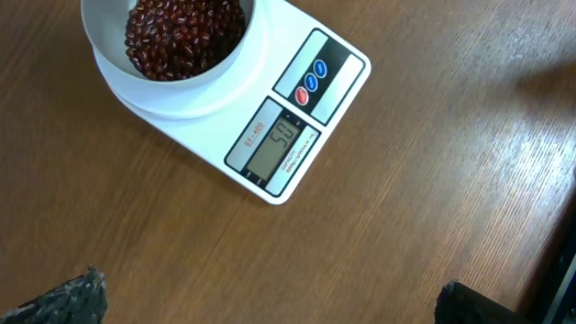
Q1. I want to know how far the surface at (321, 60) is from the camera. (Unit: cm) Round it. Say it as you would aloud.
A1. Thirty-one centimetres.

Q2. At what distance from the camera does the surface at (7, 249) appear in cm? Round it. Say it as you would aloud.
A2. Thirty centimetres.

Q3. the depth at the surface at (135, 28) in cm? Round it. Say it as you would aloud.
A3. Twenty-eight centimetres.

